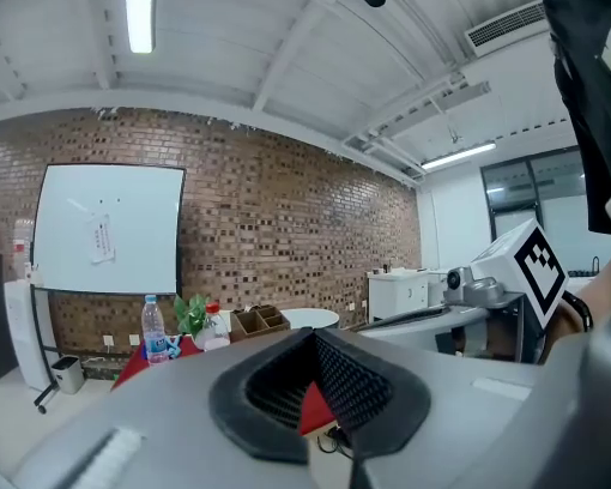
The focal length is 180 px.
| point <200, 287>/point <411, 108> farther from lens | point <411, 108> |
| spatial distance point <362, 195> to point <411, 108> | 1.41m |
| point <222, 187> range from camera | 1.57m |
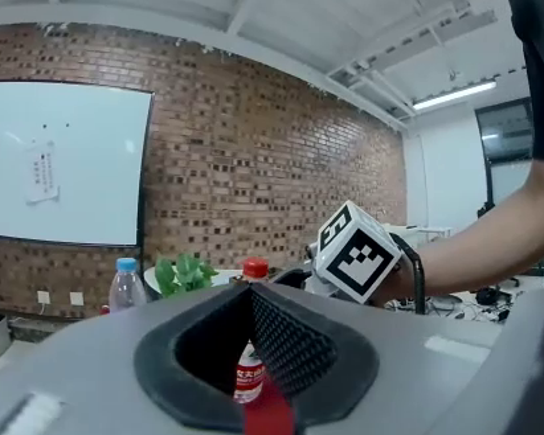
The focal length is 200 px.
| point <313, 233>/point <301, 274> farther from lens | point <313, 233> |
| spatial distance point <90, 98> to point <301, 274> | 1.32m |
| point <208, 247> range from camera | 1.47m |
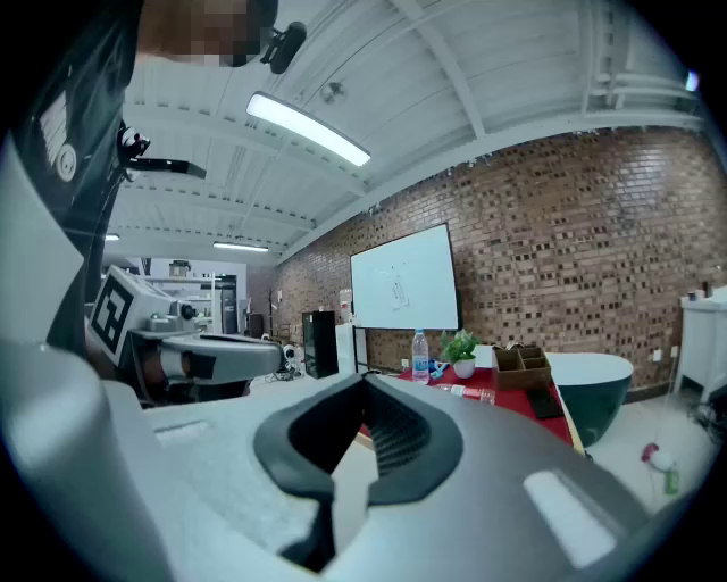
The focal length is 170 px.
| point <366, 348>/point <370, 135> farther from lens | point <366, 348> |
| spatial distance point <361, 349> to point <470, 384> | 1.81m |
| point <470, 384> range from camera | 0.55m |
